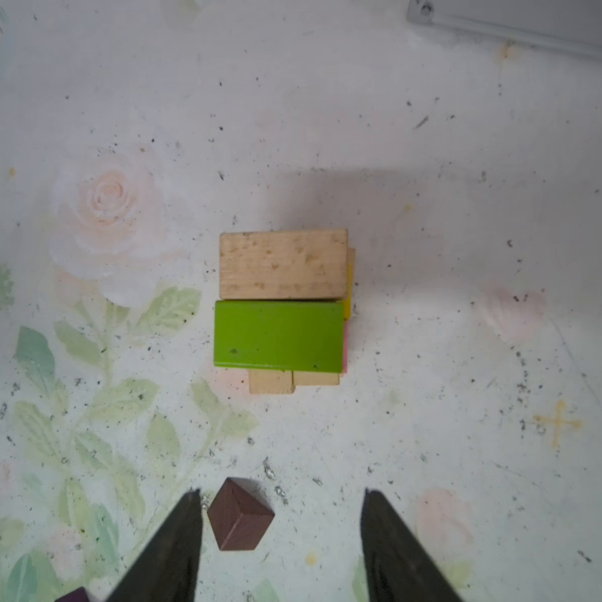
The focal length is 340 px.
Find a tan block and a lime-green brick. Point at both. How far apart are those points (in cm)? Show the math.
Tan block: pixel (292, 264), depth ≈ 15.2 cm
Lime-green brick: pixel (265, 334), depth ≈ 15.4 cm
Gap across the image ≈ 3.1 cm
Depth gap = 15.4 - 15.2 = 0.2 cm
Distance = √(gap across the image² + depth gap²) = √(3.1² + 0.2²) = 3.1 cm
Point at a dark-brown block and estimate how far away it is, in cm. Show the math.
Location: (238, 517)
Edge pixels: (210, 504), (262, 536)
Apparent size = √((262 - 210)² + (536 - 504)²) = 61 px
Real size ≈ 4.0 cm
Distance from the camera = focal length × real size / apparent size = 340 × 4.0 / 61 = 22.3 cm
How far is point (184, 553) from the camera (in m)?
0.075
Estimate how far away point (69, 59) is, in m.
0.255
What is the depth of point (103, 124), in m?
0.251
